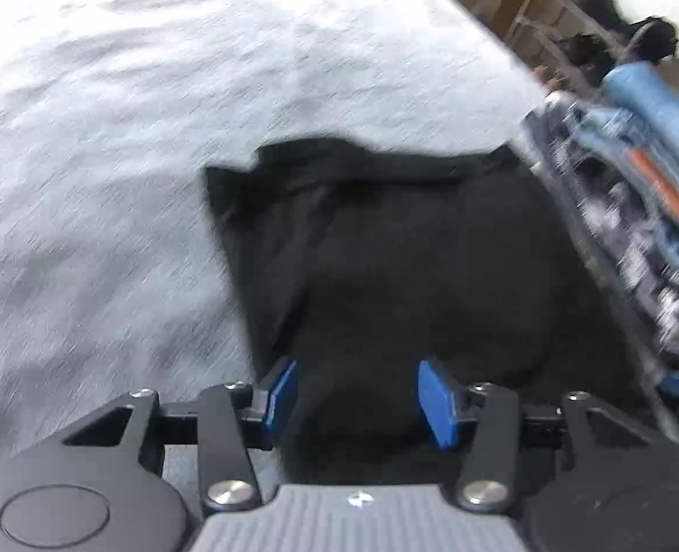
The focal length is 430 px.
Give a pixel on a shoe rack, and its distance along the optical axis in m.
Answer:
[580,24], 1.017 m

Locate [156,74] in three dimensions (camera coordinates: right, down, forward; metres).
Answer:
(-0.144, -0.155, 0.287)

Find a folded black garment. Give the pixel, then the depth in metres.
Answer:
[413,264], 0.222 metres

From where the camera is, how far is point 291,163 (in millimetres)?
247

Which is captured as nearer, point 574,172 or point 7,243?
point 7,243

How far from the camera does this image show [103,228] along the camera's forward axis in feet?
0.674

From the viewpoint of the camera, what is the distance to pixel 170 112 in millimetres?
266

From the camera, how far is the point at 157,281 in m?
0.194

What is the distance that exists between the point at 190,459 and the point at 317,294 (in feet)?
0.313

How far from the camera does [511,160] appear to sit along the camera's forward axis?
29.3cm

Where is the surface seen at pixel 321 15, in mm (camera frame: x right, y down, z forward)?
(-22, -280, 405)

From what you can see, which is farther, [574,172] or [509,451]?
[574,172]

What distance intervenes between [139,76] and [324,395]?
27.4 centimetres

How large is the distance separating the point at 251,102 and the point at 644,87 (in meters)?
0.284

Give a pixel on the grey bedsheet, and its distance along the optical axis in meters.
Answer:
[95,130], 0.242 meters

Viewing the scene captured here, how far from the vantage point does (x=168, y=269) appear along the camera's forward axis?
200 millimetres

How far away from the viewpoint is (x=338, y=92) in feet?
1.061

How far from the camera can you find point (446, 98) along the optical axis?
36.4cm

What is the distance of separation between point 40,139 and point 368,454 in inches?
10.82

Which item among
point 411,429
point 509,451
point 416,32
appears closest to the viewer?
point 509,451
